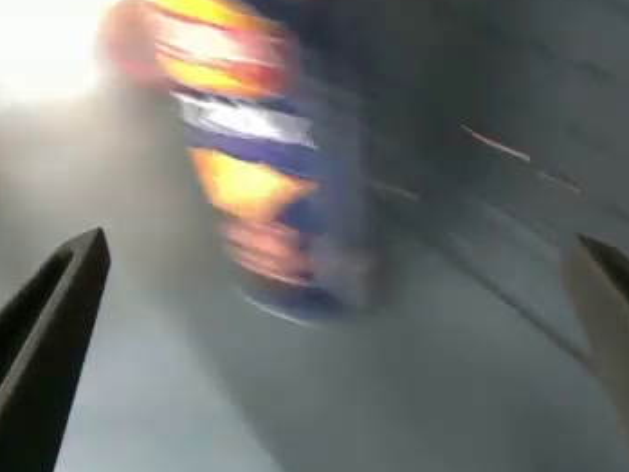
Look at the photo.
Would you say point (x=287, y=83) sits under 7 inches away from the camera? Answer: No.
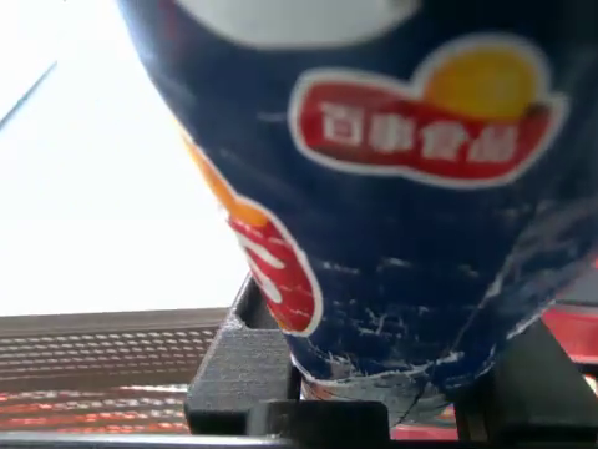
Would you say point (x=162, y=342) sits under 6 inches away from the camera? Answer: No.
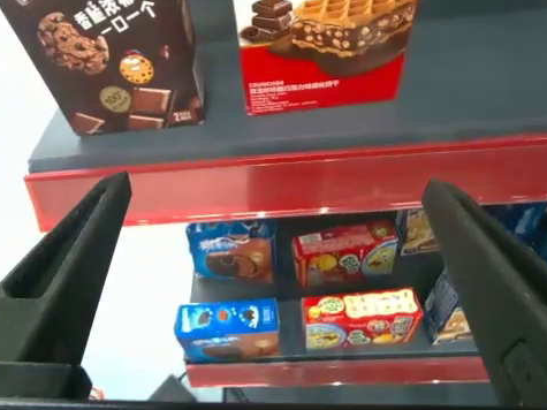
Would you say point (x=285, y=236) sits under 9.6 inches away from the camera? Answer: No.
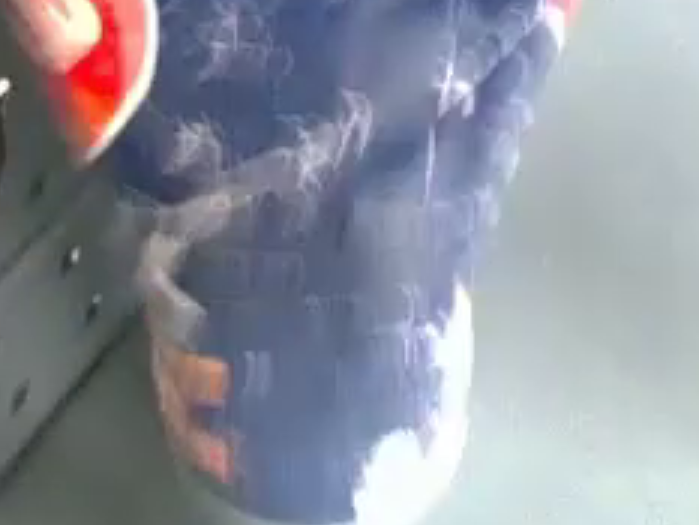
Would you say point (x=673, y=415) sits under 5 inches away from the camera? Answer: No.
